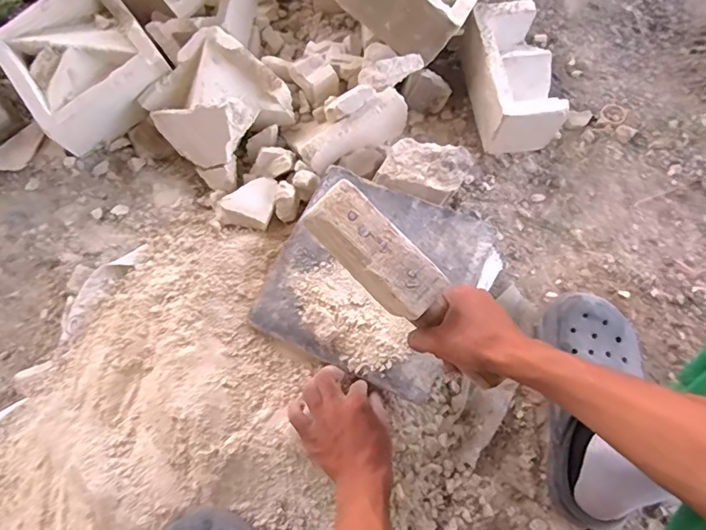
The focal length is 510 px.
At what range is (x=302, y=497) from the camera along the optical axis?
0.58 metres

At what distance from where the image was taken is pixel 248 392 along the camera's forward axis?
2.003 feet

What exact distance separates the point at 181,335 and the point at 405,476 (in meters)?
0.32

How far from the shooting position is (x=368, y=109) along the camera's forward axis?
0.72 meters

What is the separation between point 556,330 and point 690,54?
545 mm

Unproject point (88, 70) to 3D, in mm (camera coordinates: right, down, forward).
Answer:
(-382, -280, 736)

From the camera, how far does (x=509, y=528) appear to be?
23.83 inches

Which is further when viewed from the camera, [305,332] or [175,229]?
[175,229]

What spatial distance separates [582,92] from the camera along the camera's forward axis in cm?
80.2

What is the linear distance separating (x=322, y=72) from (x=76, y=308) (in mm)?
483

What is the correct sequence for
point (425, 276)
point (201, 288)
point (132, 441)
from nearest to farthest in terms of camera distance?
1. point (425, 276)
2. point (132, 441)
3. point (201, 288)

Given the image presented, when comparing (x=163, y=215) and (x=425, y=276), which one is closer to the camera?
(x=425, y=276)

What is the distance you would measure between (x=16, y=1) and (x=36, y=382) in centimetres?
66.4

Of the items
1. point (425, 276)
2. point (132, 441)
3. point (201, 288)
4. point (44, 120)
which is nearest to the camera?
point (425, 276)

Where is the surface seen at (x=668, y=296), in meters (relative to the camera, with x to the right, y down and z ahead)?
(0.425, 0.043, 0.686)

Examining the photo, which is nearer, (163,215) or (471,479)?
(471,479)

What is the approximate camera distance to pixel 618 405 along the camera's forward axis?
0.38m

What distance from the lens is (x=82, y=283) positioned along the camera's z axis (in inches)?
27.42

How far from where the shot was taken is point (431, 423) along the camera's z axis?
2.041 ft

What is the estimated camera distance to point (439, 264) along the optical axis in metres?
0.64

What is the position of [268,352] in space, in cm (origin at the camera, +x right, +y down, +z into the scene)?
(-10.4, 10.9, 63.1)

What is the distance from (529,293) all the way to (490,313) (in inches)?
9.89

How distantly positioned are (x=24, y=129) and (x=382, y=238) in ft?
2.14
